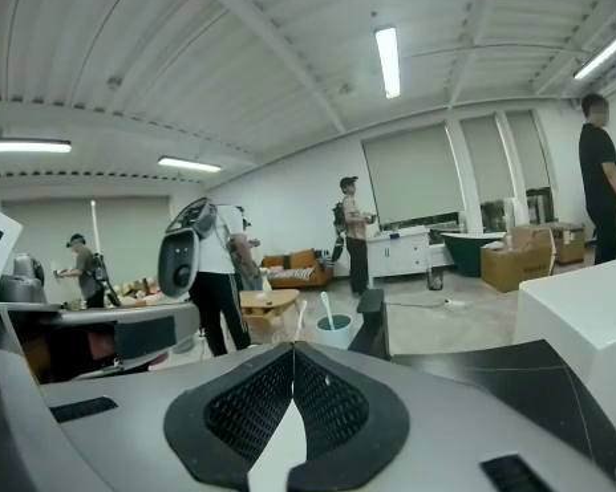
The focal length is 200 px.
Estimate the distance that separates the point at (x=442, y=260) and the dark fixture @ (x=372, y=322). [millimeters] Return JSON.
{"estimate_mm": 3365}
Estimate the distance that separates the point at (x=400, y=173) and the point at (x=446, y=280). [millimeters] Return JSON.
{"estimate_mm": 1933}
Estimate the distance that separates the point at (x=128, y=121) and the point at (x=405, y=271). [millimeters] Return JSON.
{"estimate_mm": 4202}
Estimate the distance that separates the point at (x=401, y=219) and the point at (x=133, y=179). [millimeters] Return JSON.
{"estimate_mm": 5217}
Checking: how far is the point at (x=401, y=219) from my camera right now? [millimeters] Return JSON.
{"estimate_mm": 3381}
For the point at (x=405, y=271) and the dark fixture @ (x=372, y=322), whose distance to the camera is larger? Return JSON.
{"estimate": "point at (x=405, y=271)"}
